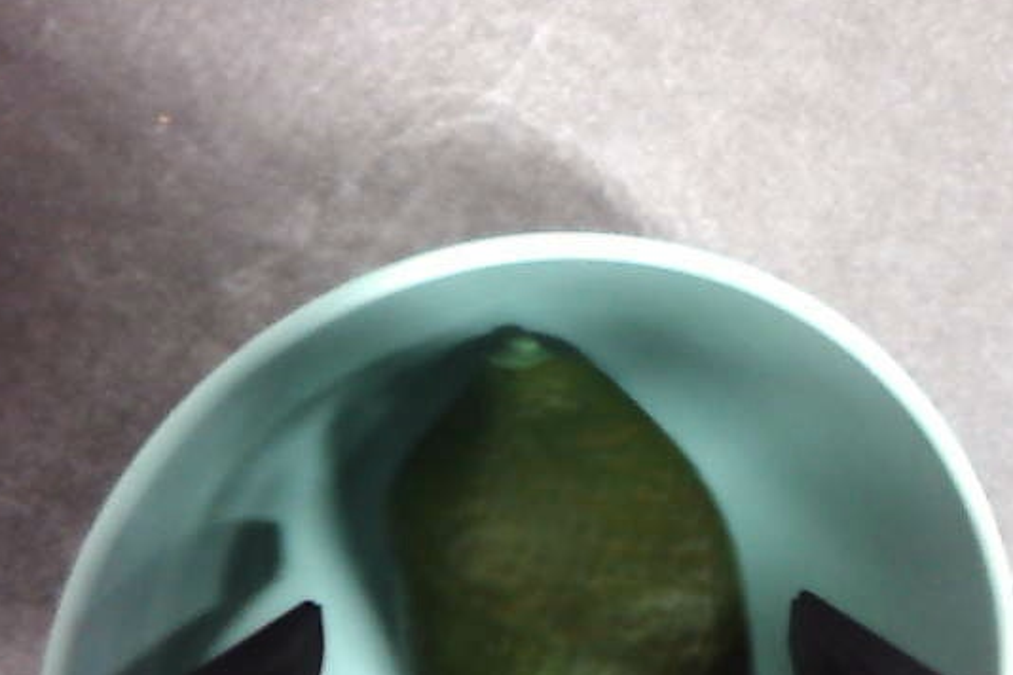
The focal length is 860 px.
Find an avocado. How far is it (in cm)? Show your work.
Position in the image: (575, 605)
Opposite edges: (408, 622), (739, 585)
Apparent span = sqrt((739 - 408)**2 + (622 - 585)**2) = 333 px
Actual span ~ 4.4 cm
Depth = focal length * actual span / apparent span = 860 * 4.4 / 333 = 11.4 cm
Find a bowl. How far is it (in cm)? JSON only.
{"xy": [831, 473], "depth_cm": 13.2}
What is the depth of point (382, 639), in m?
0.154
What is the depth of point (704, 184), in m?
0.164
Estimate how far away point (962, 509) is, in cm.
11.7
